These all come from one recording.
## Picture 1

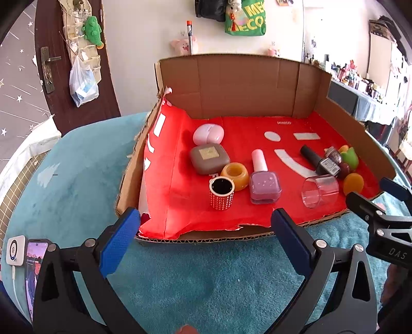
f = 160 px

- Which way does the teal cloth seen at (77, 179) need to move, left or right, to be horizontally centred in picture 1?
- right
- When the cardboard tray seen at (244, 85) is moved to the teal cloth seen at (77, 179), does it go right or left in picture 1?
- left
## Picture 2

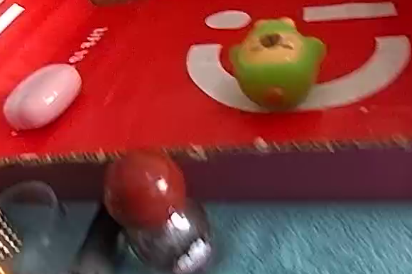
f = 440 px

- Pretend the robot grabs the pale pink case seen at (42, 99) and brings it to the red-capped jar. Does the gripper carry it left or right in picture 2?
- right
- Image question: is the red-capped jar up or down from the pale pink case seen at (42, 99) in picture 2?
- down
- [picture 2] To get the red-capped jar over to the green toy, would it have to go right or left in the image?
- right
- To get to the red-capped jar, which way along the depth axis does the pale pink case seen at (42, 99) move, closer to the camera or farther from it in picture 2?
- closer
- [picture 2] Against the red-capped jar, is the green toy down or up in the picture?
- up
